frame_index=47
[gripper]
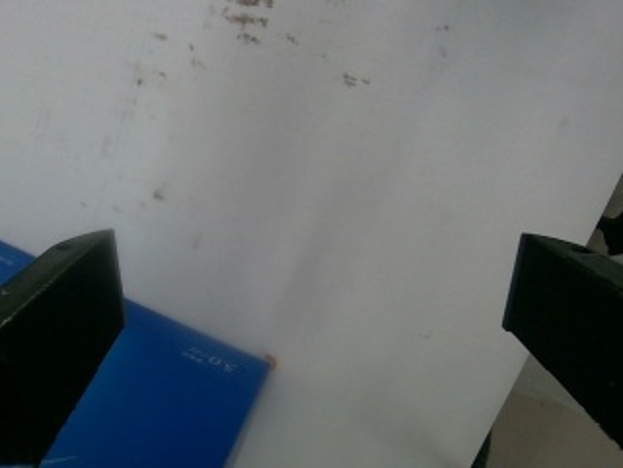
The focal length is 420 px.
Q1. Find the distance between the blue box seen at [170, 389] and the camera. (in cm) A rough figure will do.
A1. About 22cm.

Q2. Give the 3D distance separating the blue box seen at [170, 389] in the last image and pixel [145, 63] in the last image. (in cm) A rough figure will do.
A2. About 20cm.

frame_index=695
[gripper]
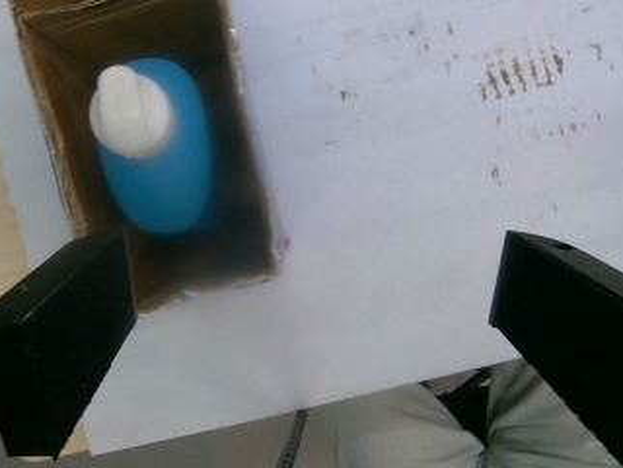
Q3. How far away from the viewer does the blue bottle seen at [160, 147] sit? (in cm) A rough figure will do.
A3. About 17cm.

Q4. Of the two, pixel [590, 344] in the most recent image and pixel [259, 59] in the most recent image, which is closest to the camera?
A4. Pixel [590, 344] in the most recent image.

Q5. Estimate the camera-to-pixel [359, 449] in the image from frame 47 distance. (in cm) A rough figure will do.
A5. About 29cm.

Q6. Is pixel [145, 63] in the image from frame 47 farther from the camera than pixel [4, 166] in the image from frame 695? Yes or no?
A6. No.

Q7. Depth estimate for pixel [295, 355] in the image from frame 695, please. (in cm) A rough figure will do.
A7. About 37cm.

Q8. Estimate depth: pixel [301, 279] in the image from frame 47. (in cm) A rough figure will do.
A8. About 28cm.

